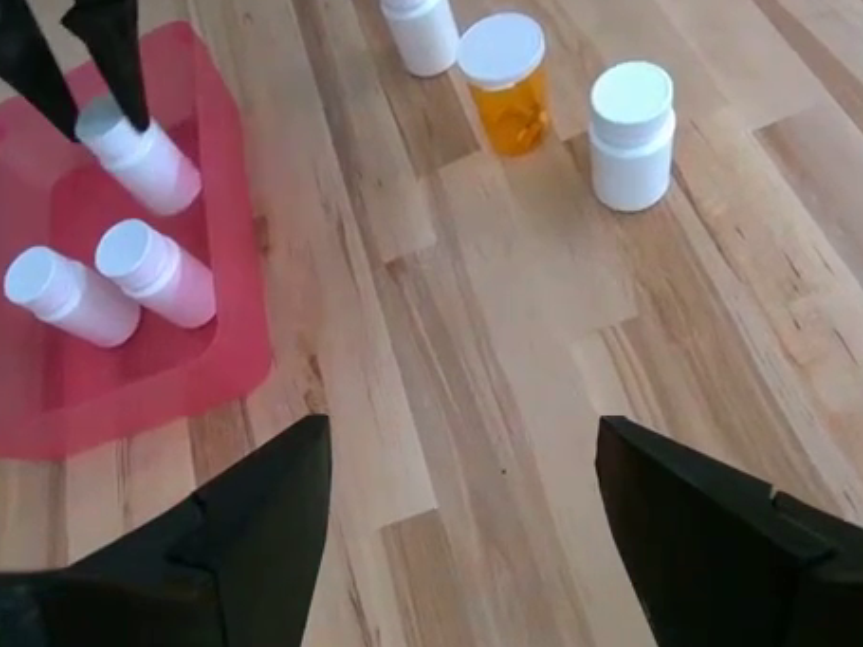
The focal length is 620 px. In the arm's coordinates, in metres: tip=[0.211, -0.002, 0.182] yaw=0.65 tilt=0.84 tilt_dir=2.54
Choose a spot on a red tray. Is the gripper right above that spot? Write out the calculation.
Red tray: pixel (38, 395)
Spot straight below the gripper: (582, 541)
Gap right in the image ~ -0.337 m
Gap up in the image ~ 0.098 m
Image right, in the arm's axes = (cos(yaw), sin(yaw)) = (cos(0.65), sin(0.65)) = (0.796, 0.605)
Image up, in the arm's axes = (-sin(yaw), cos(yaw)) = (-0.605, 0.796)
Move = gap right * image right + gap up * image up = -0.337 * (0.796, 0.605) + 0.098 * (-0.605, 0.796) = (-0.328, -0.126) m
New position = tip + move = (0.211, -0.002) + (-0.328, -0.126) = (-0.117, -0.128) m
Length of the move = sqrt((-0.328)**2 + (-0.126)**2) = 0.351 m
Lined up (within 0.02 m)? 0.351 >= 0.02, so no
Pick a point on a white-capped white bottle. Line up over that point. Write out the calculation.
White-capped white bottle: pixel (141, 158)
Spot straight below the gripper: (582, 541)
Gap right in the image ~ -0.216 m
Gap up in the image ~ 0.205 m
Image right, in the arm's axes = (cos(yaw), sin(yaw)) = (cos(0.65), sin(0.65)) = (0.796, 0.605)
Image up, in the arm's axes = (-sin(yaw), cos(yaw)) = (-0.605, 0.796)
Move = gap right * image right + gap up * image up = -0.216 * (0.796, 0.605) + 0.205 * (-0.605, 0.796) = (-0.296, 0.033) m
New position = tip + move = (0.211, -0.002) + (-0.296, 0.033) = (-0.085, 0.031) m
Length of the move = sqrt((-0.296)**2 + 0.033**2) = 0.298 m
Lined up before the move (within 0.02 m)? 0.298 >= 0.02, so no
